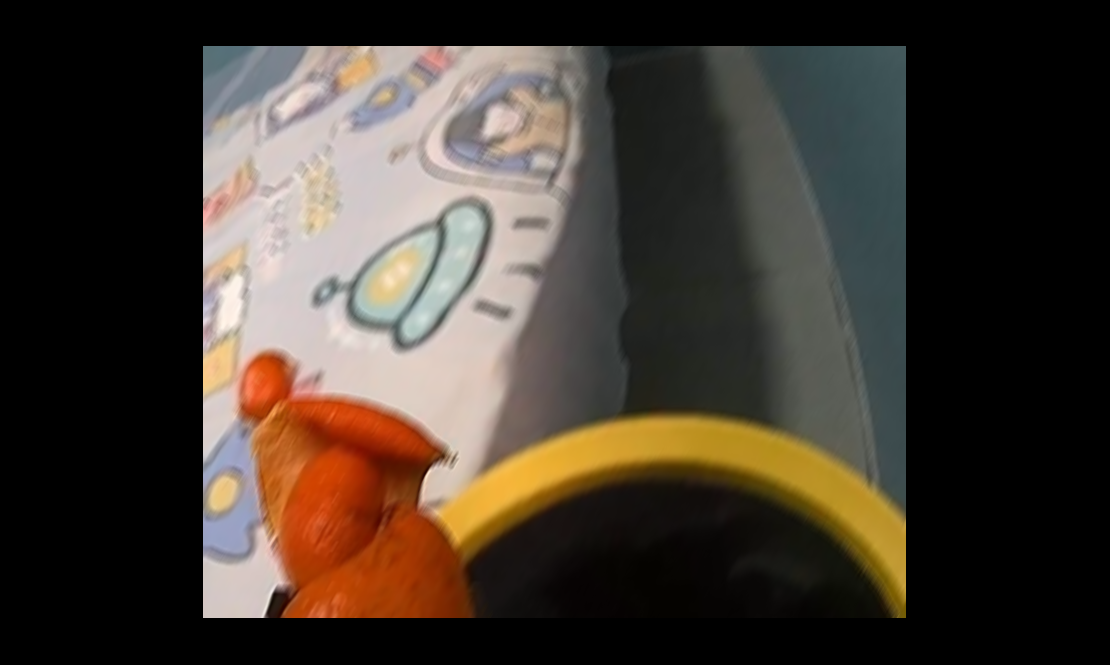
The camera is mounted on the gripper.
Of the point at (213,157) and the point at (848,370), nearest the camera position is the point at (848,370).
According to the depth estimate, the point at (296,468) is 110 mm from the camera.
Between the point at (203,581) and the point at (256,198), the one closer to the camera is the point at (203,581).
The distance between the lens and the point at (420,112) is 705 mm.
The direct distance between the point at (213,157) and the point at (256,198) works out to 356 mm.
